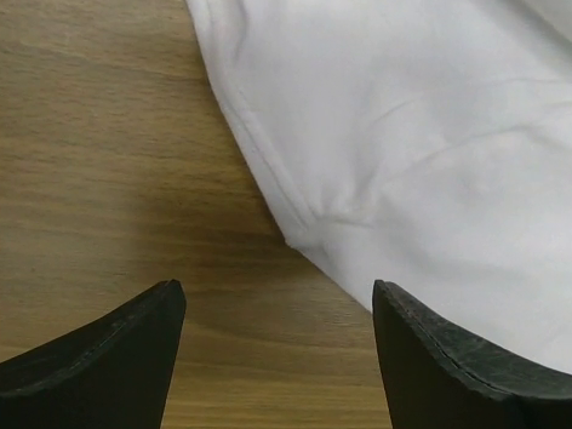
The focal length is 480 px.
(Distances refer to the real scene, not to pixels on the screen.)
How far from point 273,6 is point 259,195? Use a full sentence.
As the crow flies, point 259,195 to point 273,6 is 0.060 m.
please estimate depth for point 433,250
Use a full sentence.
In camera coordinates, point 433,250 has a depth of 0.178 m.
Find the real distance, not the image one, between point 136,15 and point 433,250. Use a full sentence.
The actual distance between point 136,15 and point 433,250 is close to 0.129 m.
